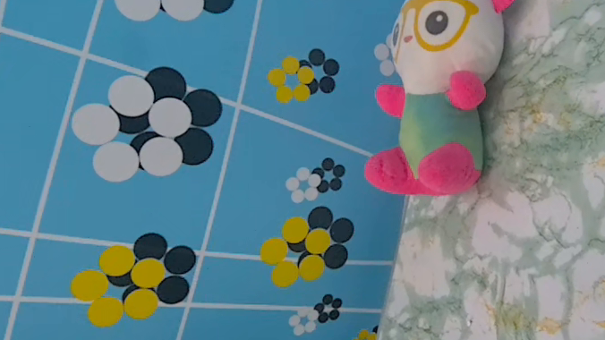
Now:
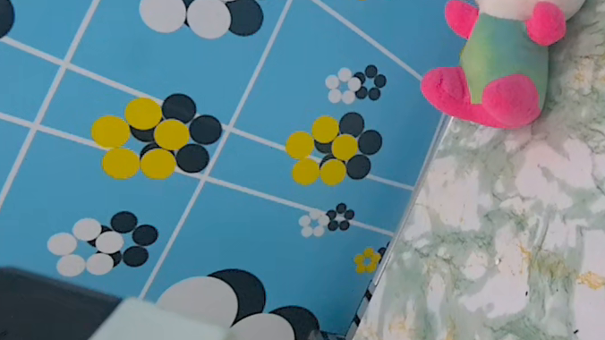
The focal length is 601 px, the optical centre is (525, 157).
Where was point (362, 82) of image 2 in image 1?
[322, 176]
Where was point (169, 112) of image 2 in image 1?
[142, 253]
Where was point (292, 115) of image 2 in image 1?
[260, 225]
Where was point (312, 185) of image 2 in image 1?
[294, 285]
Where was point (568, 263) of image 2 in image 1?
[527, 312]
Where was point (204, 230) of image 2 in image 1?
out of view
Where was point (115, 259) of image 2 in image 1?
out of view
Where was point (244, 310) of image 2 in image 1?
out of view
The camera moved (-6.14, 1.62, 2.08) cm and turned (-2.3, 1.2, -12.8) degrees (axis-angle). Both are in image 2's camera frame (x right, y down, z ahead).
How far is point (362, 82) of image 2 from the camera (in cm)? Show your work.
Same point in image 1: (322, 176)
Lens distortion: small
Corrected for the turn = (322, 176) rotated by (2.3, -1.2, 12.8) degrees = (311, 105)
Shift in x = 311 - 362 = -51 px
Pixels from centre = 311 - 525 = -214 px
Depth = (focal length * move right - pixels from centre * move ahead) / shift = (601 * (-6.14) - (-214) * 2.08) / (-51) = (-3690.14 - (-445.12)) / (-51) = -3245.02 / (-51) = 63.6 cm
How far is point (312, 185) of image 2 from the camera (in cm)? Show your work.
Same point in image 1: (294, 285)
Lens distortion: small, but non-square pixels can throw off triangulation
Depth by eye ≈ 64.2 cm
